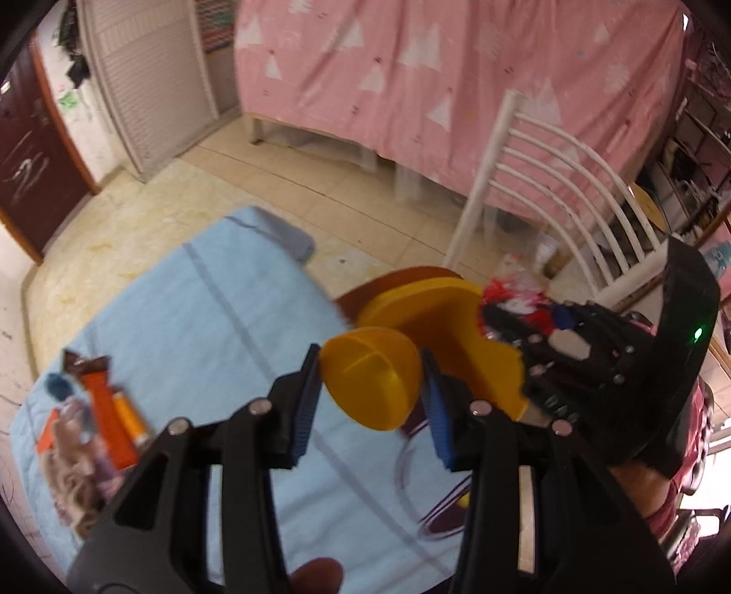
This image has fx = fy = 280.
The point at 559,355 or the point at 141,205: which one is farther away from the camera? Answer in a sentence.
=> Of the point at 559,355 and the point at 141,205, the more remote from the camera is the point at 141,205.
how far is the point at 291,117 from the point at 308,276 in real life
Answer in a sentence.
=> As the crow flies, the point at 308,276 to the point at 291,117 is 1417 millimeters.
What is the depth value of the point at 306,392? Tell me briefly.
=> The depth at the point at 306,392 is 86 millimeters.
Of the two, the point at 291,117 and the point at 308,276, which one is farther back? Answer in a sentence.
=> Given the point at 291,117 and the point at 308,276, the farther one from the lens is the point at 291,117.
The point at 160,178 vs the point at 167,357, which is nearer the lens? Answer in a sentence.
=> Checking the point at 160,178 against the point at 167,357, the one with less depth is the point at 167,357.
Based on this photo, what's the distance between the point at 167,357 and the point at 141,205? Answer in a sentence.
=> The straight-line distance between the point at 167,357 and the point at 141,205 is 1818 millimeters.
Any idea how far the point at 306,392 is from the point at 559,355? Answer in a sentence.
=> The Euclidean distance from the point at 306,392 to the point at 559,355 measures 138 millimeters.
